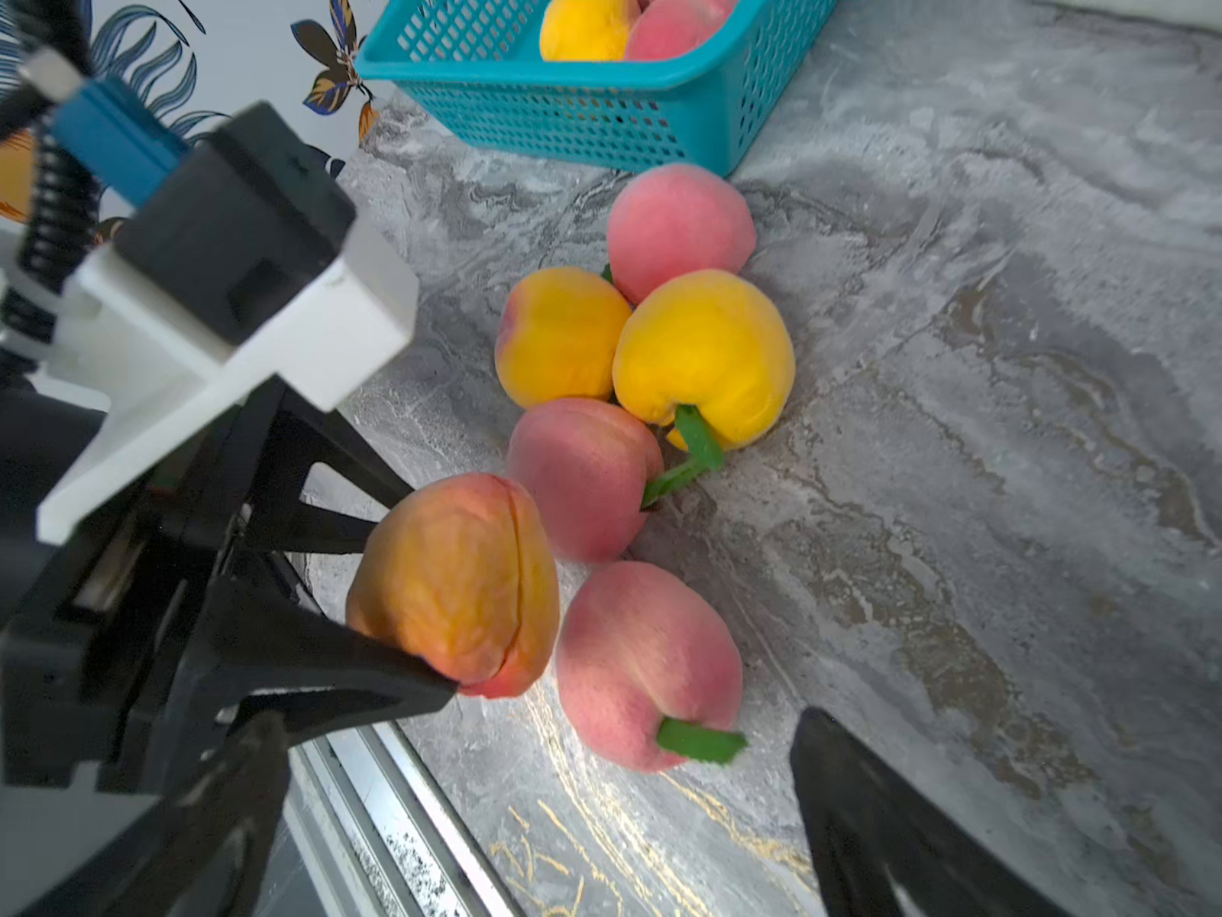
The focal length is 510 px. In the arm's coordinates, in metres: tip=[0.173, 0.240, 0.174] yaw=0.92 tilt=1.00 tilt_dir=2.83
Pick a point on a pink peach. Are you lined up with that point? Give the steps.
Pink peach: pixel (645, 659)
Where the gripper would land if lowered vertically: (677, 733)
Gap right in the image ≈ -0.006 m
Gap up in the image ≈ 0.022 m
Image right, in the arm's axes = (cos(yaw), sin(yaw)) = (cos(0.92), sin(0.92)) = (0.606, 0.796)
Image up, in the arm's axes = (-sin(yaw), cos(yaw)) = (-0.796, 0.606)
Move = gap right × image right + gap up × image up = -0.006 × (0.606, 0.796) + 0.022 × (-0.796, 0.606) = (-0.021, 0.009) m
New position = tip + move = (0.173, 0.240) + (-0.021, 0.009) = (0.152, 0.249) m
Distance to move = √((-0.021)² + 0.009²) = 0.023 m
Lined up (within 0.02 m)? 0.023 ≥ 0.02, so no
